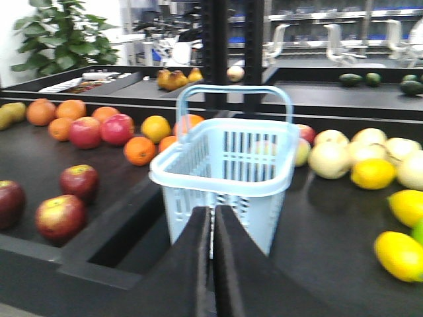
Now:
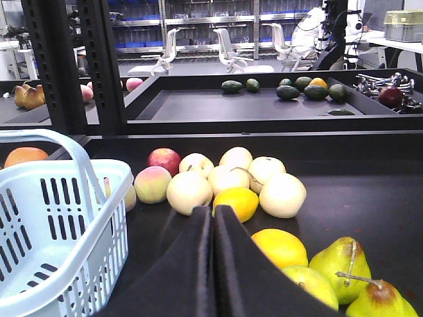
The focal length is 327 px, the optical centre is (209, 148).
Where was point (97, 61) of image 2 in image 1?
[252, 48]
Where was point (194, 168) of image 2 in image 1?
[333, 141]
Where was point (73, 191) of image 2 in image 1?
[247, 143]
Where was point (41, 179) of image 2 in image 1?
[225, 132]
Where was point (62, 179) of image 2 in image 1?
[241, 133]
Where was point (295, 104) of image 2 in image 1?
[419, 99]
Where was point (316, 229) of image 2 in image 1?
out of view
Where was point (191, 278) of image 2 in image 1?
on the gripper
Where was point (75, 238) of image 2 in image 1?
[241, 180]
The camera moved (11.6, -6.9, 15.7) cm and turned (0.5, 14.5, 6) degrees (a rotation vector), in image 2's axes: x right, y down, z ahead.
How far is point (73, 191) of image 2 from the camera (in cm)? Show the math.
Match in image 1: (247, 143)
Lens distortion: small
Corrected for the turn = (247, 143) rotated by (-0.5, -14.5, -6) degrees = (163, 146)
Disparity in x = 163 - 73 = 90 px
Pixels from centre = 163 - 209 = -46 px
Depth = (focal length * move right - pixels from centre * move ahead) / disparity = (327 * 11.6 - (-46) * 15.7) / 90 = (3793.2 - (-722.2)) / 90 = 4515.4 / 90 = 50.2 cm
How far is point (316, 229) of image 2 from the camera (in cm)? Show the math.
Match in image 1: out of view, so can't triangulate
Depth by eye: about 55.8 cm
